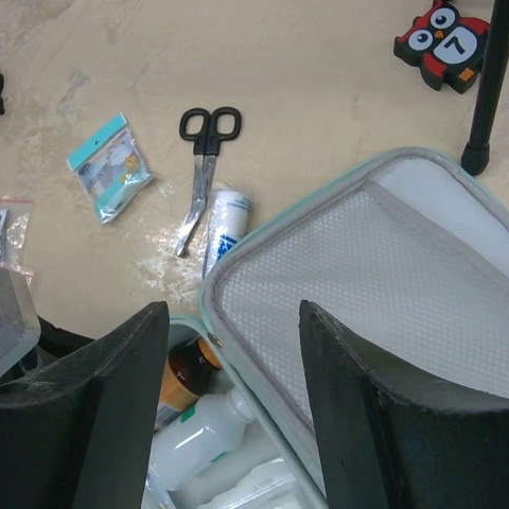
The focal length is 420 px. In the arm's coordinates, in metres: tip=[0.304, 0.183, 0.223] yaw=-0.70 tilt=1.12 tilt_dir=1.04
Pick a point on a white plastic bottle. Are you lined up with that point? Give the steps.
White plastic bottle: at (209, 429)
Where the gripper would land if lowered straight down: (317, 333)
Error right in the picture ~ -0.075 m
Error up in the picture ~ -0.070 m
Picture right, in the arm's axes = (cos(yaw), sin(yaw)) = (cos(-0.70), sin(-0.70)) = (0.765, -0.644)
Picture up, in the arm's axes = (-sin(yaw), cos(yaw)) = (0.644, 0.765)
Move = error right * picture right + error up * picture up = -0.075 * (0.765, -0.644) + (-0.070) * (0.644, 0.765) = (-0.102, -0.005) m
New position = tip + move = (0.304, 0.183) + (-0.102, -0.005) = (0.202, 0.178) m
Length of the move = sqrt((-0.102)**2 + (-0.005)**2) = 0.102 m
Lined up (within 0.02 m)? 0.102 >= 0.02, so no
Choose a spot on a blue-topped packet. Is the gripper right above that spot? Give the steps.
Blue-topped packet: at (112, 172)
Where the gripper would land if lowered straight down: (317, 333)
Error right in the picture ~ -0.183 m
Error up in the picture ~ 0.155 m
Picture right, in the arm's axes = (cos(yaw), sin(yaw)) = (cos(-0.70), sin(-0.70)) = (0.765, -0.644)
Picture up, in the arm's axes = (-sin(yaw), cos(yaw)) = (0.644, 0.765)
Move = error right * picture right + error up * picture up = -0.183 * (0.765, -0.644) + 0.155 * (0.644, 0.765) = (-0.040, 0.236) m
New position = tip + move = (0.304, 0.183) + (-0.040, 0.236) = (0.264, 0.419) m
Length of the move = sqrt((-0.040)**2 + 0.236**2) = 0.239 m
Lined up (within 0.02 m)? 0.239 >= 0.02, so no
